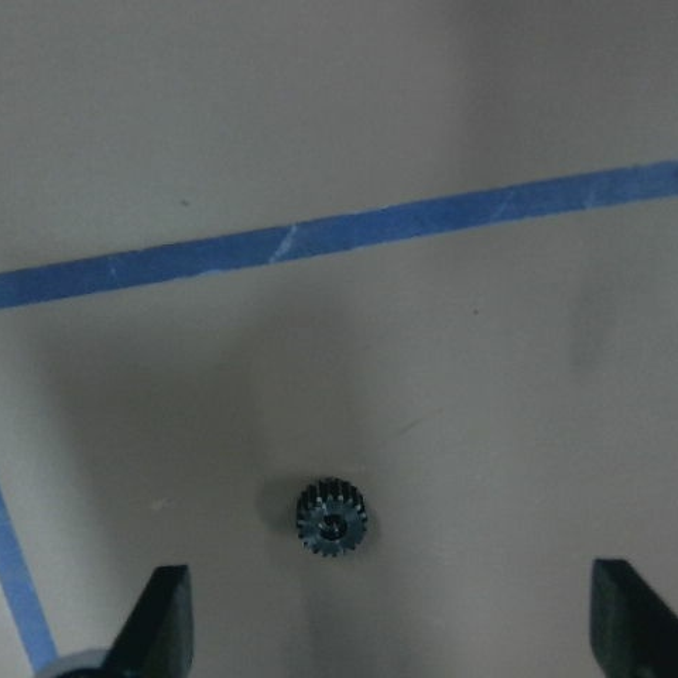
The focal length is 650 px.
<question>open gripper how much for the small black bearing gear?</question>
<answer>About 0.021 m.</answer>
